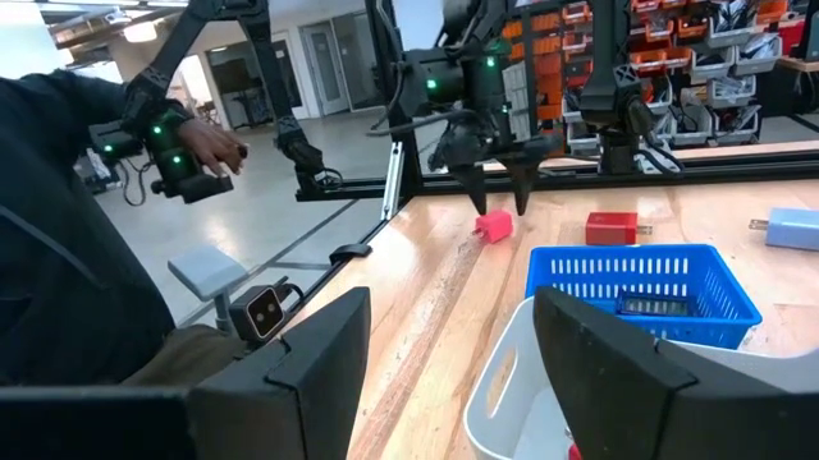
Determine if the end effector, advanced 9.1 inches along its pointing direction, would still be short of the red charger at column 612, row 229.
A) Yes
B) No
A
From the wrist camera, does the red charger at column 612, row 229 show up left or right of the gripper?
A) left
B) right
B
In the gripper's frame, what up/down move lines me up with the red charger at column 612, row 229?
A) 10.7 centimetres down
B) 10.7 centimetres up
A
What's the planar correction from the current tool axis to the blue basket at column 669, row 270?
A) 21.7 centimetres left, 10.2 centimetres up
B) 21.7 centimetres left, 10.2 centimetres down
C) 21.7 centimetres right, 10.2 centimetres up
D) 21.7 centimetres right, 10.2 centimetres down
D
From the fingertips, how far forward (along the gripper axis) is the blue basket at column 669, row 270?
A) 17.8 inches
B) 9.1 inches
B
